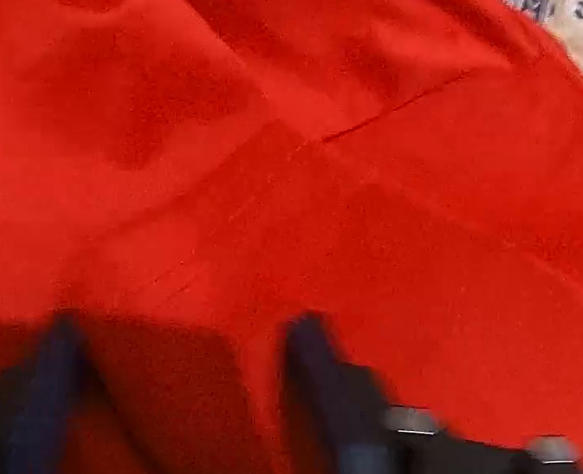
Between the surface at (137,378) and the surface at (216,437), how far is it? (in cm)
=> 2.1 centimeters.
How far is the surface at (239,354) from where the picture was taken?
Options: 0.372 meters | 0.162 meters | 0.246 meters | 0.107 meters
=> 0.107 meters
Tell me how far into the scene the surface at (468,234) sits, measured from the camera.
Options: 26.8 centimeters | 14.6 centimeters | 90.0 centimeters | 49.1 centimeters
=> 14.6 centimeters
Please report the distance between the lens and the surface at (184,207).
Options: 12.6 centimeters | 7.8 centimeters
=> 12.6 centimeters
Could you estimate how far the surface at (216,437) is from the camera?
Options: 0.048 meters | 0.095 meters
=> 0.095 meters
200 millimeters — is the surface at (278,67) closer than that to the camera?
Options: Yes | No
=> Yes
